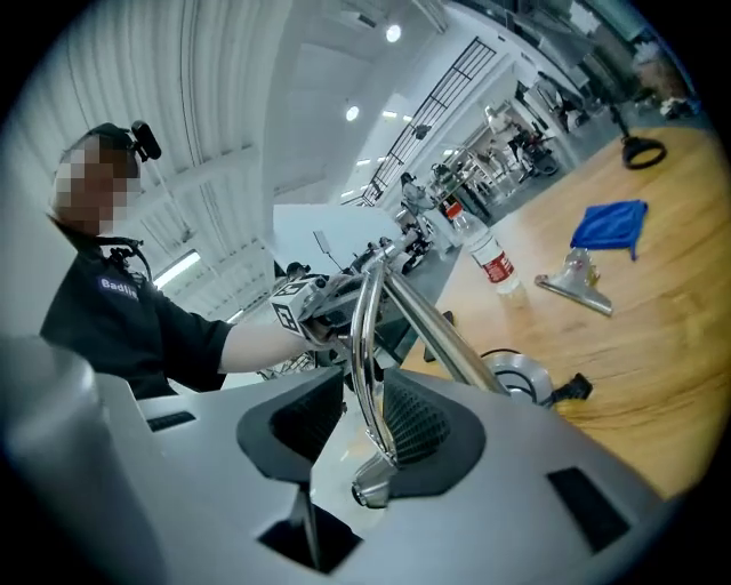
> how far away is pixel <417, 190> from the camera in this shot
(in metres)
approximately 2.43m
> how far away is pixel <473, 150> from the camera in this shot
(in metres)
approximately 3.60m
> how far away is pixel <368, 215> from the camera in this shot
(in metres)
approximately 4.50m
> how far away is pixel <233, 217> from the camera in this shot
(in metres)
approximately 2.13m
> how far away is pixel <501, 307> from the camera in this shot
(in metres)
approximately 0.32m
